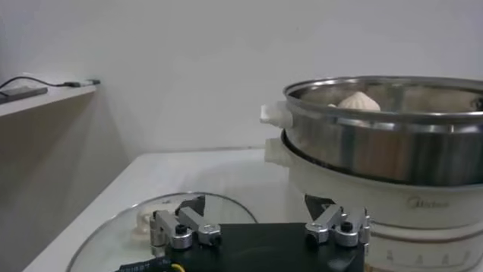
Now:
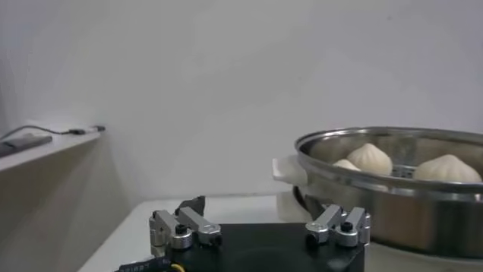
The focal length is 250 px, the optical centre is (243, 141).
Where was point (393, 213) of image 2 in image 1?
[372, 148]
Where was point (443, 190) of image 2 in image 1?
[422, 122]
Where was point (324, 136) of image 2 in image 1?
[314, 85]
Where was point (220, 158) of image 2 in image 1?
[216, 112]
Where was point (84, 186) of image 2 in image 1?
[84, 140]
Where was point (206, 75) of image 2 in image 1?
[200, 25]
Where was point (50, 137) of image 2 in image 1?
[45, 89]
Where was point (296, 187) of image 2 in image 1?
[284, 132]
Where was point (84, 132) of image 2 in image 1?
[79, 85]
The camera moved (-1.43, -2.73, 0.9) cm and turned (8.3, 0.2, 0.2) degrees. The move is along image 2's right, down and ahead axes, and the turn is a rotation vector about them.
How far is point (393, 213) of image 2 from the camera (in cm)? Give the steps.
Match in image 1: (372, 148)
Lens distortion: small
Corrected for the turn = (372, 148) rotated by (-8.3, -0.2, -0.2) degrees = (373, 184)
Shift in y = 184 − 213 = -29 px
Pixels from centre = 184 − 141 = 43 px
Depth = (focal length × move down − pixels from centre × move ahead) ÷ shift = (250 × (-2.73) − 43 × 0.9) ÷ (-29) = (-682.5 − 38.7) ÷ (-29) = -721.2 ÷ (-29) = 24.9 cm
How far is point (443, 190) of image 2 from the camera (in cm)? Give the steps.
Match in image 1: (422, 122)
Lens distortion: small
Corrected for the turn = (422, 122) rotated by (-8.3, -0.2, -0.2) degrees = (421, 158)
Shift in y = 158 − 190 = -32 px
Pixels from centre = 158 − 141 = 17 px
Depth = (focal length × move down − pixels from centre × move ahead) ÷ shift = (250 × (-2.73) − 17 × 0.9) ÷ (-32) = (-682.5 − 15.3) ÷ (-32) = -697.8 ÷ (-32) = 21.8 cm
